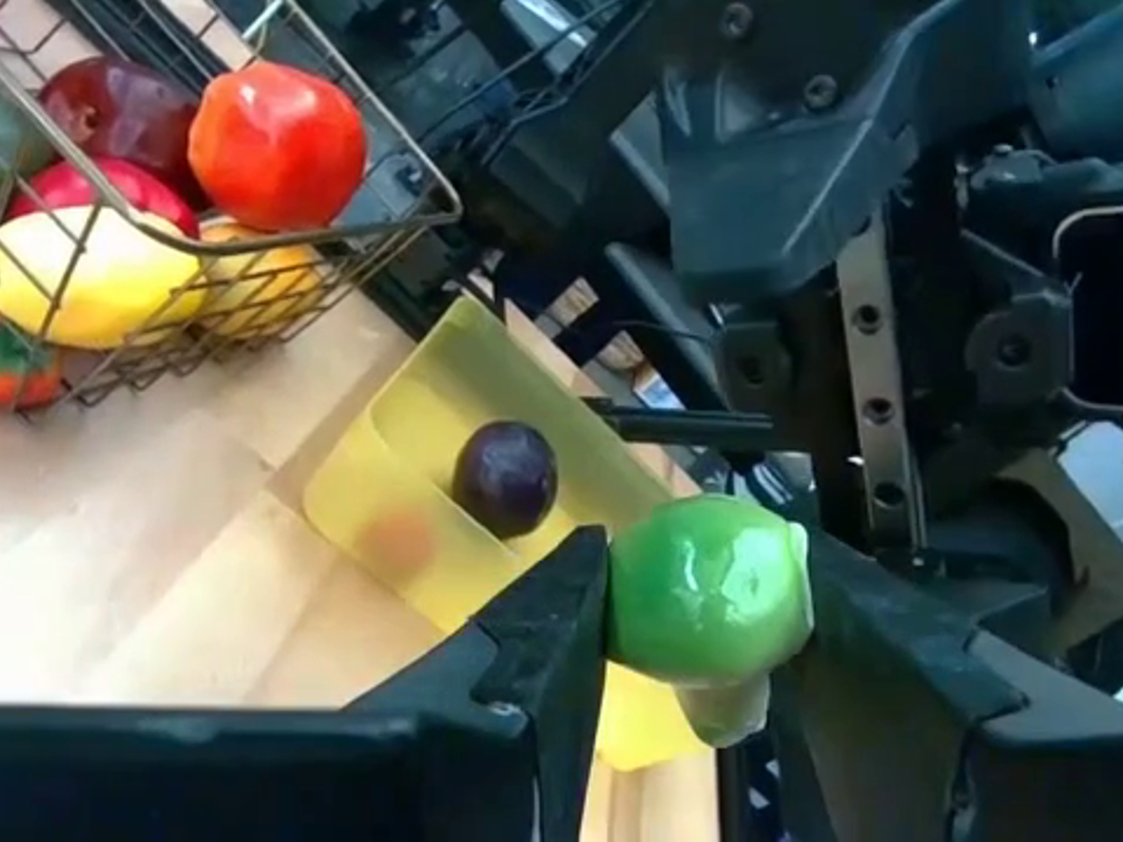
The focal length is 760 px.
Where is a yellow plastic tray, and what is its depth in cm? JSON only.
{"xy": [371, 444], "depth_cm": 32.6}
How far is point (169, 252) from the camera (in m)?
0.265
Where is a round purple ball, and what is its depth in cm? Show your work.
Pixel: (507, 474)
Opposite edges: (468, 438), (545, 514)
Size in the image = √((545 - 468)² + (514 - 438)²) = 108 px
Actual size ≈ 6.0 cm
Depth = focal length · actual size / size in the image = 760 · 6.0 / 108 = 42.2 cm
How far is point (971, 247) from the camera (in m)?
0.153
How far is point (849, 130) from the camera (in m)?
0.120
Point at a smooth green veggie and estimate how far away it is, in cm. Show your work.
Pixel: (706, 594)
Opposite edges: (664, 681), (753, 503)
Size in the image = √((753 - 664)² + (681 - 503)²) = 199 px
Actual size ≈ 2.4 cm
Depth = focal length · actual size / size in the image = 760 · 2.4 / 199 = 9.2 cm
